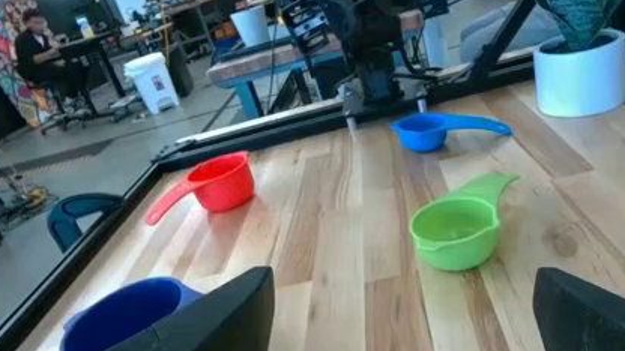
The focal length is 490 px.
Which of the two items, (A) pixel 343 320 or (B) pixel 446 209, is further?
(B) pixel 446 209

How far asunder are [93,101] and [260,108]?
400.9 cm

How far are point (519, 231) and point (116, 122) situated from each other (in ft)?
17.910

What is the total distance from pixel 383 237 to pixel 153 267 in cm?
24.8

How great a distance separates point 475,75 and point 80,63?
16.256ft

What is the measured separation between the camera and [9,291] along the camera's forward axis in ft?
8.265

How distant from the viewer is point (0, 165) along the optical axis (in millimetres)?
4317

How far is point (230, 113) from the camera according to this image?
4.410 m

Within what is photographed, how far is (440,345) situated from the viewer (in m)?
0.295

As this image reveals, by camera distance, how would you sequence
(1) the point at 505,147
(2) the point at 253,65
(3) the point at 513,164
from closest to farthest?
1. (3) the point at 513,164
2. (1) the point at 505,147
3. (2) the point at 253,65

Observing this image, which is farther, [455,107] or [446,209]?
[455,107]

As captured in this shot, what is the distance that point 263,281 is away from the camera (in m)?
0.098

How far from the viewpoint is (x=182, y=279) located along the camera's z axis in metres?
0.478

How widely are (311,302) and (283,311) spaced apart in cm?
2.4

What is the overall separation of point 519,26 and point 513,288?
479 mm

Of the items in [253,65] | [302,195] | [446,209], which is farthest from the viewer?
[253,65]

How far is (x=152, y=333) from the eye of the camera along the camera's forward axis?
0.075 m

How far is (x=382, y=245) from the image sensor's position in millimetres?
422

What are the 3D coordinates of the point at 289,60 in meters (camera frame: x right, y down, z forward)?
(-0.074, -0.393, 1.724)

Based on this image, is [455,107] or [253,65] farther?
[253,65]

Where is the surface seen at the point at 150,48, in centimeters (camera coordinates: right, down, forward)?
(-159.1, -125.8, 514.9)

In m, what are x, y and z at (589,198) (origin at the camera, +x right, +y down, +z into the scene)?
(0.232, 0.019, 0.382)

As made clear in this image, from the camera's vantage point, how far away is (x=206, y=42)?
5.355 m
